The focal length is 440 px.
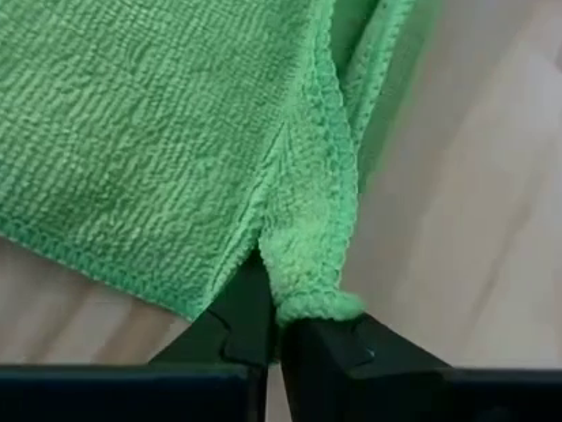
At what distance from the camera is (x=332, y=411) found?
6.6cm

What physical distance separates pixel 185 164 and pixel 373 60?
61 millimetres

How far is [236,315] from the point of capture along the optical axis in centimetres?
7.3

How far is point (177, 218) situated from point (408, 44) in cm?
8.6

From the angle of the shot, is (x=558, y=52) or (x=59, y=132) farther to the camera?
(x=558, y=52)

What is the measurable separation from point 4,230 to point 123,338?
34 mm

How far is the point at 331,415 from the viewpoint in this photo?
6.7 cm

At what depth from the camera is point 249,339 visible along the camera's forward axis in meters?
0.066

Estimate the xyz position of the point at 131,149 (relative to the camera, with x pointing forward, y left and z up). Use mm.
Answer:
(98, 35, 14)

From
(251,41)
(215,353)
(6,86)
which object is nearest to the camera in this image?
(215,353)

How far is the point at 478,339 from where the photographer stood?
138mm

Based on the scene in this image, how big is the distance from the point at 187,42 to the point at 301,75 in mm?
31

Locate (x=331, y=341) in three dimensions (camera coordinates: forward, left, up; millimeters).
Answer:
(67, -7, -19)

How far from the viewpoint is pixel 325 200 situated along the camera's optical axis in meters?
0.104

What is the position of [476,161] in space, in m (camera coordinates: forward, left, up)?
(0.143, -0.061, 0.016)

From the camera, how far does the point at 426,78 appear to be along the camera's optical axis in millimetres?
137

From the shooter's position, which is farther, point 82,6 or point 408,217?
point 408,217

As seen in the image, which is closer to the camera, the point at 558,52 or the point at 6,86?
the point at 6,86

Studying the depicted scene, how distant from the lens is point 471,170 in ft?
0.465

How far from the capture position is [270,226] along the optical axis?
10.4 cm

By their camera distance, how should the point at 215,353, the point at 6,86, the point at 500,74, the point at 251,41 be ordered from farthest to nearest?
the point at 500,74, the point at 251,41, the point at 6,86, the point at 215,353

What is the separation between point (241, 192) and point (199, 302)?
2.8 centimetres

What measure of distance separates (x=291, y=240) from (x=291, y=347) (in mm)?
24
